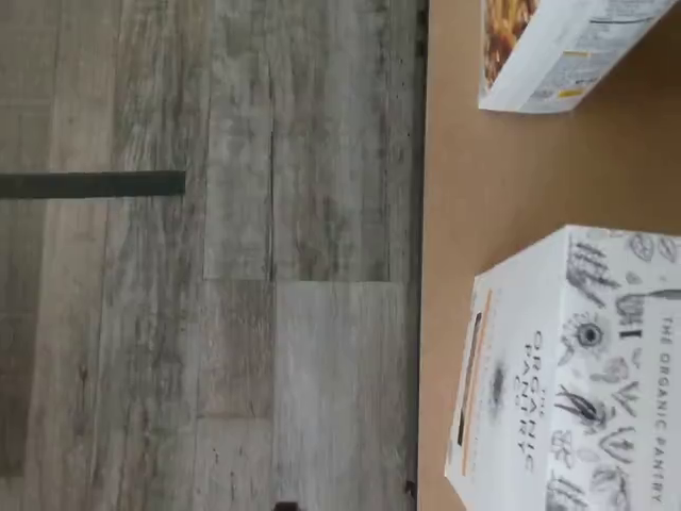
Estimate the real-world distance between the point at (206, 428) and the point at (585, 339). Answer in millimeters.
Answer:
approx. 317 millimeters
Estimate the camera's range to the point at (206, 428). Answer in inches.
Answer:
approx. 17.8 inches
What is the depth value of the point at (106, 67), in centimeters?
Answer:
approx. 48.4 centimeters
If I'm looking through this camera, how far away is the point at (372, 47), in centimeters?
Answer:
approx. 48.4 centimeters
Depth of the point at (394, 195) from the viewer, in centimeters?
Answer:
approx. 47.1 centimeters
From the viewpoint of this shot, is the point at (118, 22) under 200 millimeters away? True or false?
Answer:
false
